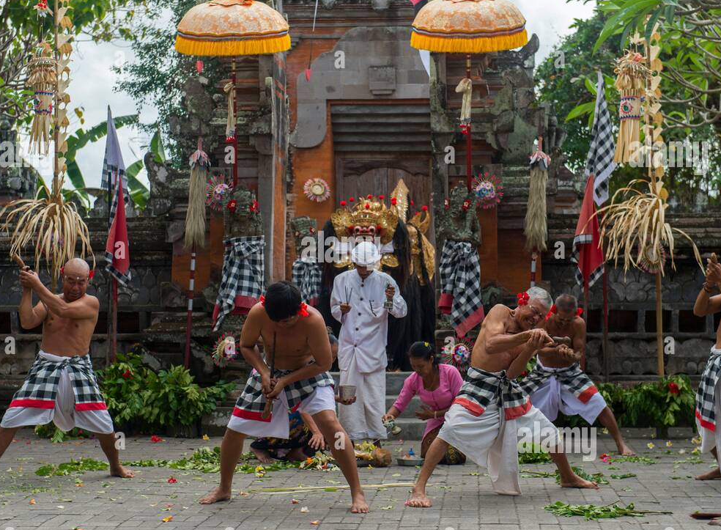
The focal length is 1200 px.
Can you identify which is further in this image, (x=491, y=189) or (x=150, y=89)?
(x=150, y=89)

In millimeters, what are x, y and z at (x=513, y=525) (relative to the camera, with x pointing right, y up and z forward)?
(1003, -1707, 7876)

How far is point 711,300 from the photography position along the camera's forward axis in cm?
1015

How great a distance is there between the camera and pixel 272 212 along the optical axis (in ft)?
50.5

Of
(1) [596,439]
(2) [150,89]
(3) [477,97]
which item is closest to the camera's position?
(1) [596,439]

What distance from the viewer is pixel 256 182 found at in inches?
612

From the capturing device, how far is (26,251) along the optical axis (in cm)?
1485

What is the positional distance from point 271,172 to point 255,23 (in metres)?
2.39

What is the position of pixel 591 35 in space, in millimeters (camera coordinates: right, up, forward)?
(5990, 5942, 31350)

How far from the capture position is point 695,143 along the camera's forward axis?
23419 millimetres

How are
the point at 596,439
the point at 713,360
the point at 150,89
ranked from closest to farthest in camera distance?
the point at 713,360
the point at 596,439
the point at 150,89

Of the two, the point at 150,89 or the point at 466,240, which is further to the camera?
the point at 150,89

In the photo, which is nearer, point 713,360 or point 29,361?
point 713,360

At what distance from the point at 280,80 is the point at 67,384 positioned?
23.3 feet

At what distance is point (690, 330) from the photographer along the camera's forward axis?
47.6 feet

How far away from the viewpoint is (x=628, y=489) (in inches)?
376

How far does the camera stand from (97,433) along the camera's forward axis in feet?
33.2

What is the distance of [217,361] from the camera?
45.1 ft

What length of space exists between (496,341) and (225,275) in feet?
18.8

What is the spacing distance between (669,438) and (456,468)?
10.8ft

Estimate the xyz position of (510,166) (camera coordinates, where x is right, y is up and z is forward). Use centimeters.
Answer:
(195, 127, 1566)

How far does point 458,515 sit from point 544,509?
2.18 feet

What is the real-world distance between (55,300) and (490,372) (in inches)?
144
